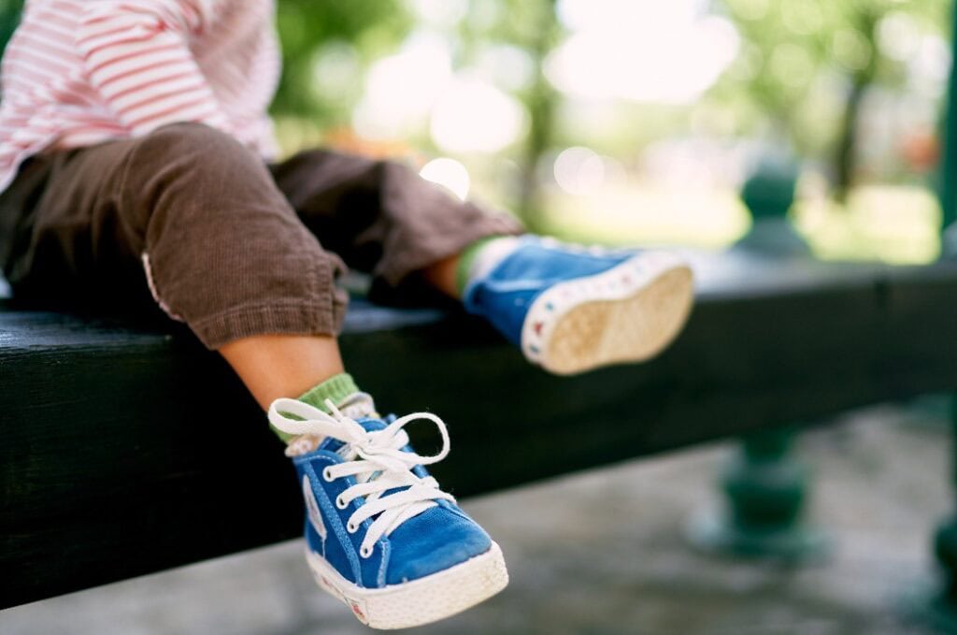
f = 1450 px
Input: Which is the more faraway one, the green sock near (321, 396) or the green metal post near (763, 505)?
Output: The green metal post
Input: Determine the physical width of the blue sneaker near (583, 302). Roughly is fine.
Output: 65 millimeters
